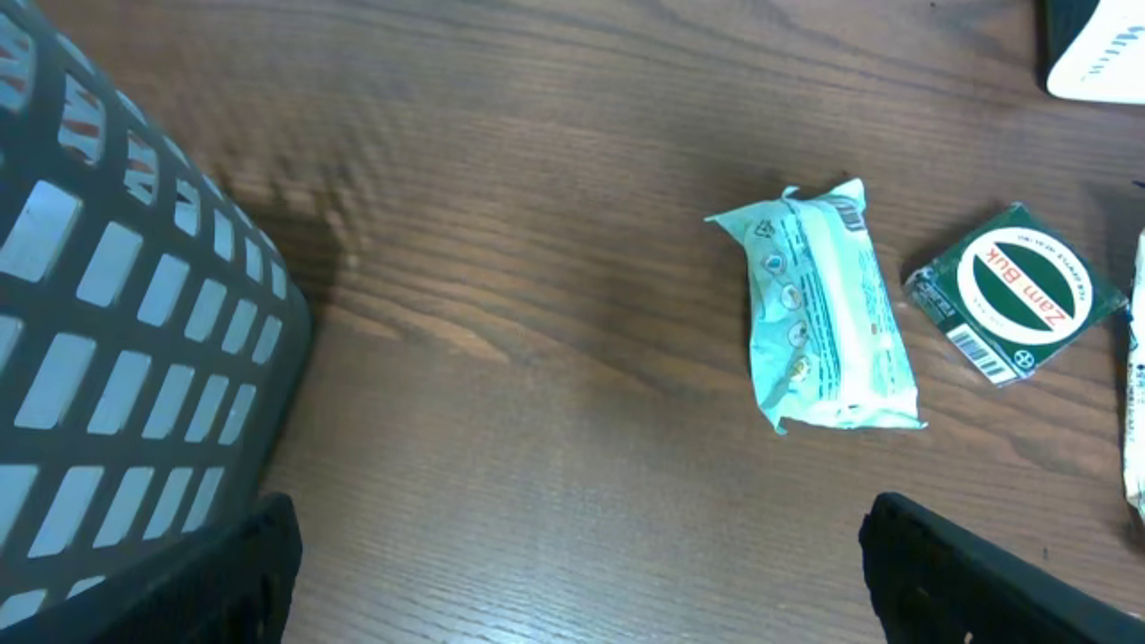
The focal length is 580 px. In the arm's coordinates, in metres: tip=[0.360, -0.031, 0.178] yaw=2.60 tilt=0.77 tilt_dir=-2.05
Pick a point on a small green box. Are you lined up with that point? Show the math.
Small green box: pixel (1006, 292)
Spot straight below the gripper: (598, 517)
Gap right in the image ≈ 0.185 m
Gap up in the image ≈ 0.097 m
Image right, in the arm's axes = (cos(yaw), sin(yaw)) = (cos(2.60), sin(2.60)) = (-0.857, 0.516)
Image up, in the arm's axes = (-sin(yaw), cos(yaw)) = (-0.516, -0.857)
Move = gap right × image right + gap up × image up = 0.185 × (-0.857, 0.516) + 0.097 × (-0.516, -0.857) = (-0.209, 0.012) m
Target = tip + move = (0.360, -0.031) + (-0.209, 0.012) = (0.151, -0.019) m
Length of the move = √((-0.209)² + 0.012²) = 0.209 m
Lined up (within 0.02 m)? 0.209 ≥ 0.02, so no
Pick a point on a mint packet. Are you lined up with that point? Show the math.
Mint packet: pixel (823, 308)
Spot straight below the gripper: (598, 517)
Gap right in the image ≈ 0.101 m
Gap up in the image ≈ 0.089 m
Image right, in the arm's axes = (cos(yaw), sin(yaw)) = (cos(2.60), sin(2.60)) = (-0.857, 0.516)
Image up, in the arm's axes = (-sin(yaw), cos(yaw)) = (-0.516, -0.857)
Move = gap right × image right + gap up × image up = 0.101 × (-0.857, 0.516) + 0.089 × (-0.516, -0.857) = (-0.132, -0.024) m
Target = tip + move = (0.360, -0.031) + (-0.132, -0.024) = (0.228, -0.055) m
Length of the move = √((-0.132)² + (-0.024)²) = 0.134 m
Lined up (within 0.02 m)? 0.134 ≥ 0.02, so no
